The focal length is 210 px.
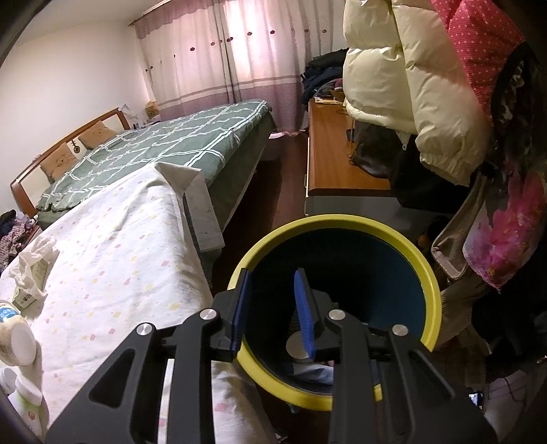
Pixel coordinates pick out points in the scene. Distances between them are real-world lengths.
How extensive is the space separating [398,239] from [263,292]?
7.50 inches

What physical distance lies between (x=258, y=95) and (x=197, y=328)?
2.90 metres

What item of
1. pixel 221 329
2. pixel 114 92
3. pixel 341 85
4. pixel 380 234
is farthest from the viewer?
pixel 114 92

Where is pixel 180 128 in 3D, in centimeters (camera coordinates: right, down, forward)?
(-77.4, -81.6, 154.8)

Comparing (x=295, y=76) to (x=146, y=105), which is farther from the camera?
(x=146, y=105)

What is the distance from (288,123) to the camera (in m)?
2.58

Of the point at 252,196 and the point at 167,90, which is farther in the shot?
the point at 167,90

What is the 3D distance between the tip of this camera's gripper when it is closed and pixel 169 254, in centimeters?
13.5

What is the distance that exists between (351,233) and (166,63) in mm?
3498

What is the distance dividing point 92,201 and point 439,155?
566 mm

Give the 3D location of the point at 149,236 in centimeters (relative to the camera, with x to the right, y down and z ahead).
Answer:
(-15.1, 1.6, 23.1)

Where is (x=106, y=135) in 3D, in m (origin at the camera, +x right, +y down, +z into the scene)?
(-2.091, -1.116, 1.878)

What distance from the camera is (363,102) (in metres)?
0.26

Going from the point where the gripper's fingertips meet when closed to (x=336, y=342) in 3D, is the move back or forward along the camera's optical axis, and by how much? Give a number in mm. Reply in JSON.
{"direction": "back", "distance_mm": 65}

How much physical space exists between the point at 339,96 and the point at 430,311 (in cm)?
176.0

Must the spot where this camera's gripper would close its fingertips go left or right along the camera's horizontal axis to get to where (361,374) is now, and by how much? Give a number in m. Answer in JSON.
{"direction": "right", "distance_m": 0.026}

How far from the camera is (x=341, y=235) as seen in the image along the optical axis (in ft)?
0.93

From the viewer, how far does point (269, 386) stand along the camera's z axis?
0.14 metres

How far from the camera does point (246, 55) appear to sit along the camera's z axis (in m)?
2.08

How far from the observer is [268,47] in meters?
1.97

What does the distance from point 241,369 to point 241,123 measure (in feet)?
4.49

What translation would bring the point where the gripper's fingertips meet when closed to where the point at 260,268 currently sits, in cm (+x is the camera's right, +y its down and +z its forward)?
(-1.5, 2.0, 13.1)

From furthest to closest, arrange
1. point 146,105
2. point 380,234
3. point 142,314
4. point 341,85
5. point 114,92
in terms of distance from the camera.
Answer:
point 146,105, point 114,92, point 341,85, point 380,234, point 142,314

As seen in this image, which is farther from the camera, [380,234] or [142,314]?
[380,234]

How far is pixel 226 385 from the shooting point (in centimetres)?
11.2

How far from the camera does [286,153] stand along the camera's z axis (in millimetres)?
2329

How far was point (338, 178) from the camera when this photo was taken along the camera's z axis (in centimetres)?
59.9
